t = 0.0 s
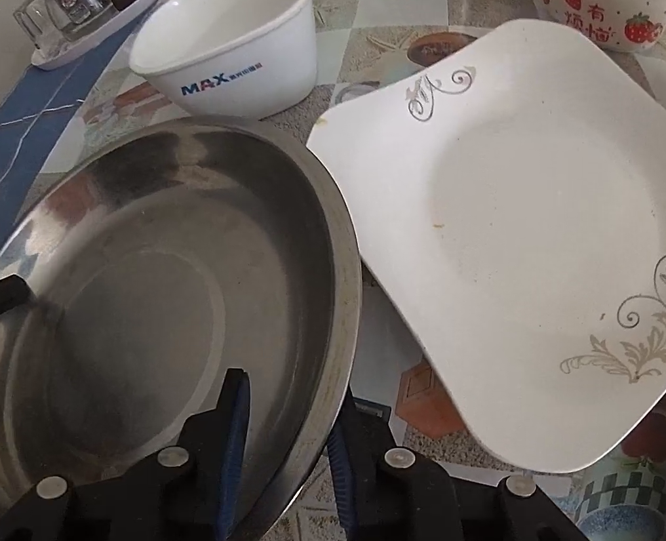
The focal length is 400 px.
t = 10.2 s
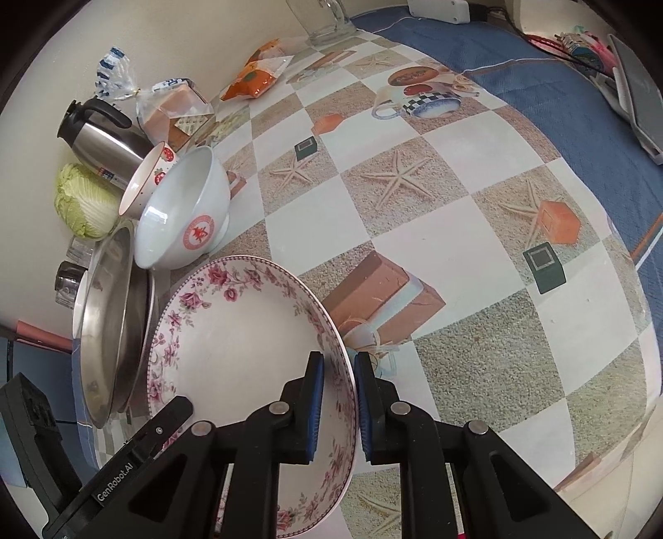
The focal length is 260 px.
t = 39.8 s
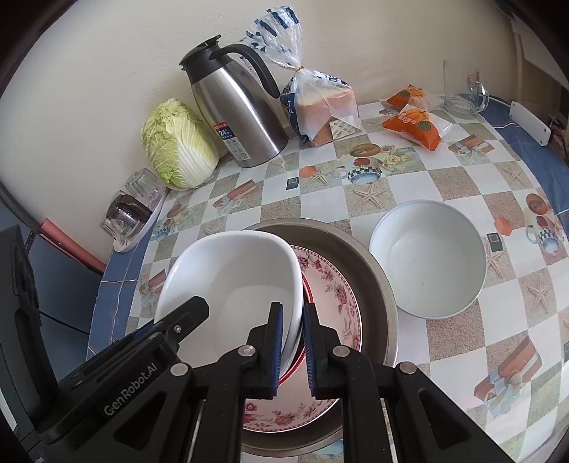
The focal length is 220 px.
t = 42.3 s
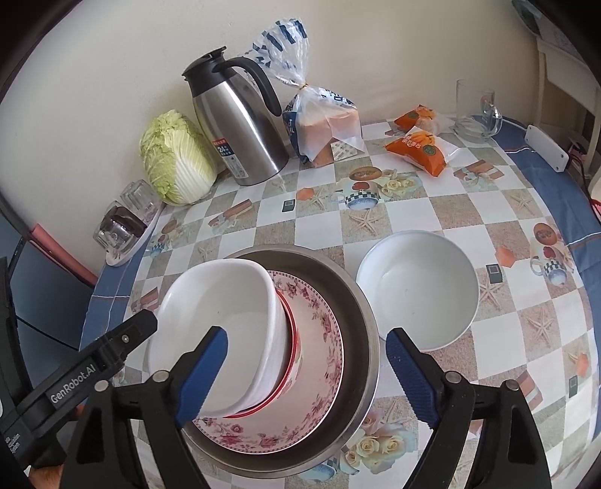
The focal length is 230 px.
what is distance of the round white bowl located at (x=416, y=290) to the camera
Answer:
215 mm
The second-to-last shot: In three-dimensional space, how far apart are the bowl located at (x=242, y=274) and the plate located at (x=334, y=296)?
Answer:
83 mm
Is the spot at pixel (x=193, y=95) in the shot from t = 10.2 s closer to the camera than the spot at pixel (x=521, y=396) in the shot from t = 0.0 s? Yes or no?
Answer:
no
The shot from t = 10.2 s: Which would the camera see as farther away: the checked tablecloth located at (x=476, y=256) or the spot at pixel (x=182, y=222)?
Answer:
the spot at pixel (x=182, y=222)
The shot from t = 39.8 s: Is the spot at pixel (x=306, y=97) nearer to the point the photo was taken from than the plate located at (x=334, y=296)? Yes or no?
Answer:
no
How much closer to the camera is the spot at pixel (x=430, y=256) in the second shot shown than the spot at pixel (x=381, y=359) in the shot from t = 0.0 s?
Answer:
20 mm
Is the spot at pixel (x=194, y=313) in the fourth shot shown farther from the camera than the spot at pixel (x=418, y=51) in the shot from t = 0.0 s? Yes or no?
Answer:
no
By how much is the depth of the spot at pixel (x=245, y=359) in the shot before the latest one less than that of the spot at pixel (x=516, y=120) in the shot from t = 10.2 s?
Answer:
46 mm
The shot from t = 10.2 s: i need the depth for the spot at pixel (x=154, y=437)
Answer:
113 mm
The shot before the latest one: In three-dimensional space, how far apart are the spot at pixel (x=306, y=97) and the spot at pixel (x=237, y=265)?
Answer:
289 mm
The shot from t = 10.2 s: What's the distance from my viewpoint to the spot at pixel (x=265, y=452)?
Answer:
57 mm
